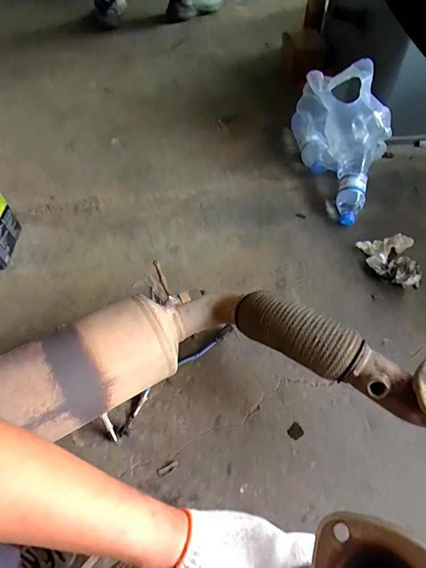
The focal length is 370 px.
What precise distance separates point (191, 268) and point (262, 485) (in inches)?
16.63

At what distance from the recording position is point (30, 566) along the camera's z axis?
17.01 inches

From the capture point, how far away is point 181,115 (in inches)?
44.81

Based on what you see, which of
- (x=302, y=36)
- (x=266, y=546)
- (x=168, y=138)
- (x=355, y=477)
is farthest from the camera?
(x=302, y=36)

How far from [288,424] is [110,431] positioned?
0.28m

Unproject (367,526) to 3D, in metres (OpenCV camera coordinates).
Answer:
(0.116, 0.182, 0.280)

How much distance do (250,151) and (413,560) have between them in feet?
3.16

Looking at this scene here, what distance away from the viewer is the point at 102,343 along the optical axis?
51.9 centimetres

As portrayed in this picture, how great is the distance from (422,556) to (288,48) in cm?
137.9

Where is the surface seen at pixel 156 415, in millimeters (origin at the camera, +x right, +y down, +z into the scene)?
(-95, 220, 621)

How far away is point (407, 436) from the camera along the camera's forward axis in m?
0.59

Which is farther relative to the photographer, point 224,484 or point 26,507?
point 224,484

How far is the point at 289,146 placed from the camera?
1.02m

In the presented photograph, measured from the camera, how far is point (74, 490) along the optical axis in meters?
0.29

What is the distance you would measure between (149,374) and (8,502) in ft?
0.98

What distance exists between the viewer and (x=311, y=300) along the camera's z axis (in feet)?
2.47

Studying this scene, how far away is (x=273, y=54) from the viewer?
1.26 metres

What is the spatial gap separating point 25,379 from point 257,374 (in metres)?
0.37

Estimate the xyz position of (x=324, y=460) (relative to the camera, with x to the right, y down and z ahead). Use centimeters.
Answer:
(17.0, 26.9, 56.9)

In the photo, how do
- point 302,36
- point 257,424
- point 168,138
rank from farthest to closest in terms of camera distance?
1. point 302,36
2. point 168,138
3. point 257,424

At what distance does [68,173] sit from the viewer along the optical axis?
978 millimetres

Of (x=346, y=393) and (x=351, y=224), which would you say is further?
(x=351, y=224)

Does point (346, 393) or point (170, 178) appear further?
point (170, 178)
